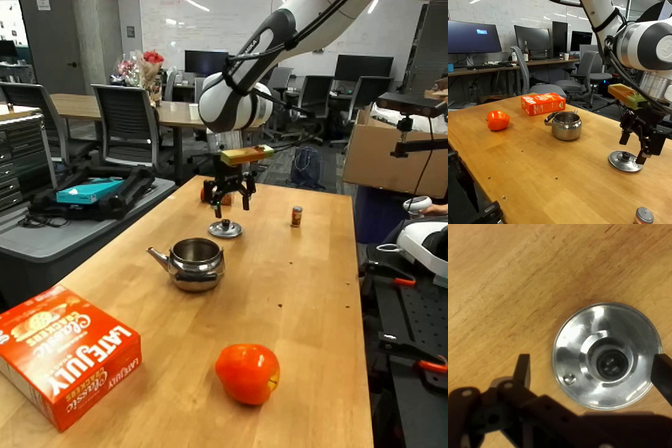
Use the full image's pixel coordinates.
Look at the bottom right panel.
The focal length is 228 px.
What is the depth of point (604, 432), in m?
0.08
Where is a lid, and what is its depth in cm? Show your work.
Pixel: (607, 356)
Opposite edges: (589, 407), (621, 303)
Apparent size = √((621 − 589)² + (407 − 303)²) = 109 px
Real size ≈ 9.5 cm
Depth = focal length × real size / apparent size = 228 × 9.5 / 109 = 19.9 cm
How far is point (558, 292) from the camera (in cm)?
20.0
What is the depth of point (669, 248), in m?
0.19
